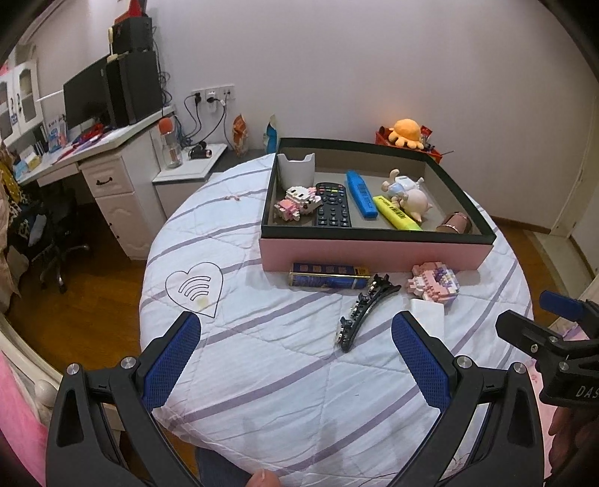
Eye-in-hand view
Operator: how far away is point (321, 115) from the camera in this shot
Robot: 108.1 cm
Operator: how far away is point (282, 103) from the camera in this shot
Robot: 103.9 cm
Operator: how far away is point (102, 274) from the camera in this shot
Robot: 107.0 cm
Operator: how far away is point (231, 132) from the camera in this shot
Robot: 115.1 cm
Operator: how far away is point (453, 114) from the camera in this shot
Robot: 95.3 cm
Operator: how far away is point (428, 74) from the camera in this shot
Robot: 82.6 cm
